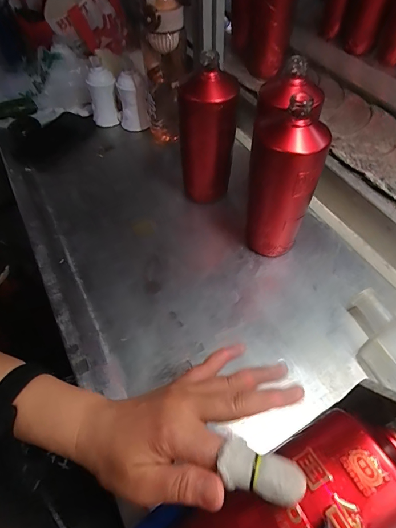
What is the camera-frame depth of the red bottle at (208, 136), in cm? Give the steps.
Opposite edges: (208, 50), (208, 203)
Real span parallel to the image plane: about 22.7 cm
Span in the image = 203 - 50 = 153 px
Focal length: about 350 px
Depth = focal length * real span / span in the image = 350 * 22.7 / 153 = 51.9 cm
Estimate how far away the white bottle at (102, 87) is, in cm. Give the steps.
Opposite edges: (96, 56), (104, 127)
Real span parallel to the image plane: about 14.5 cm
Span in the image = sqrt((104 - 96)^2 + (127 - 56)^2) = 71 px
Depth = focal length * real span / span in the image = 350 * 14.5 / 71 = 71.5 cm
